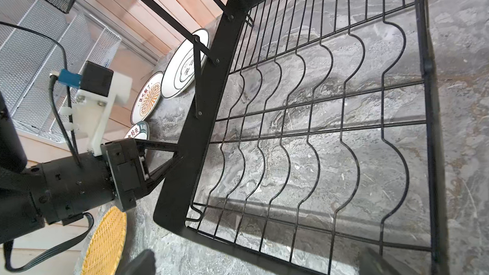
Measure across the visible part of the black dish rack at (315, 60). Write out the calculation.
True size ≈ 28.6 cm
Edges: (179, 139), (440, 127)
Size in the image = √((440 - 179)² + (139 - 127)²) = 261 px
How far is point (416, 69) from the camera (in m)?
0.198
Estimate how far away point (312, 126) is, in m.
0.252
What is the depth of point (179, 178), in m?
0.284
